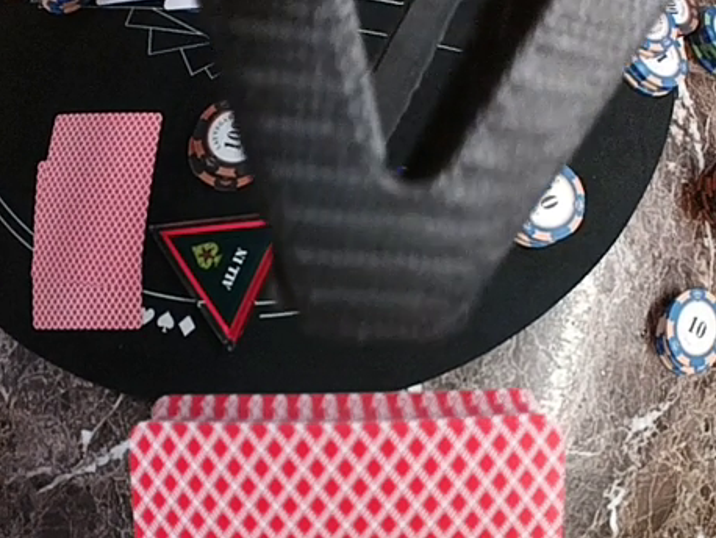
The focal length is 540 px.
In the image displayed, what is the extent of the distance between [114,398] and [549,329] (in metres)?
0.214

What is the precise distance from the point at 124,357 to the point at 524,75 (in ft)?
0.793

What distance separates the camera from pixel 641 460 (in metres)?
0.242

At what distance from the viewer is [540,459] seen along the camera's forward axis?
68 millimetres

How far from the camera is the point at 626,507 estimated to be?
0.240 metres

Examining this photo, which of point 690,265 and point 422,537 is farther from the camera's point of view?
point 690,265

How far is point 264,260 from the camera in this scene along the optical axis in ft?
0.784

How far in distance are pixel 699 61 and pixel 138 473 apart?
1.114 ft

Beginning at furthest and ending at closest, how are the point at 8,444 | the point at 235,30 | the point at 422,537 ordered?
the point at 8,444, the point at 422,537, the point at 235,30

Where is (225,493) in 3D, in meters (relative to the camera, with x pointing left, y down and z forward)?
(0.018, 0.031, 0.068)

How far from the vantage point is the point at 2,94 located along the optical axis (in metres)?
0.247

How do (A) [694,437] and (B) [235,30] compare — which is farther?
(A) [694,437]

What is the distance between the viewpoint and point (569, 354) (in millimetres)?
245

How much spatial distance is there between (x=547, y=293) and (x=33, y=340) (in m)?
0.257

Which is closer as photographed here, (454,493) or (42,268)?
(454,493)

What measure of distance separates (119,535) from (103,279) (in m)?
0.133

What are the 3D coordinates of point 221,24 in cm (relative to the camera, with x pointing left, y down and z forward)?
(1.0, -1.8, 3.5)

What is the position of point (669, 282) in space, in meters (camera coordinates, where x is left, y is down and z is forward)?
(-0.164, 0.005, 0.249)

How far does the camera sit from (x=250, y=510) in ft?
0.222

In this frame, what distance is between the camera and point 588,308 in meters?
0.247

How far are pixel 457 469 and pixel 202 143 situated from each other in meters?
0.207

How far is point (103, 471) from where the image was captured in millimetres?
236

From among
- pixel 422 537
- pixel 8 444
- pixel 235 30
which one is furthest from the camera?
pixel 8 444
